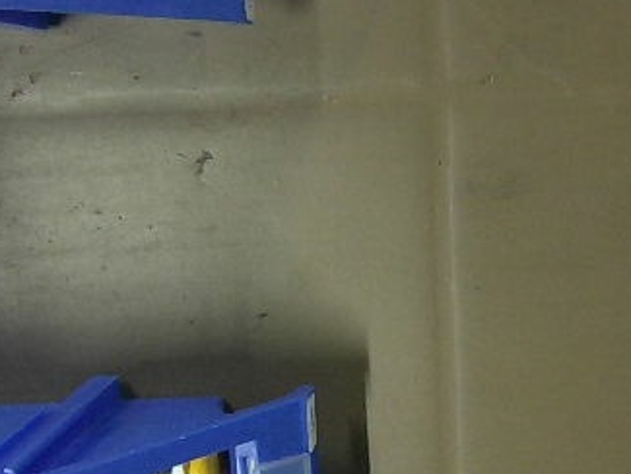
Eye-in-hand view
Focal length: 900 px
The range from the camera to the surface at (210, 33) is 44 cm.
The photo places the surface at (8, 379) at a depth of 48 cm.
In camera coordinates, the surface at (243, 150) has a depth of 45 cm.
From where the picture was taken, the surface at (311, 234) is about 45 cm away.
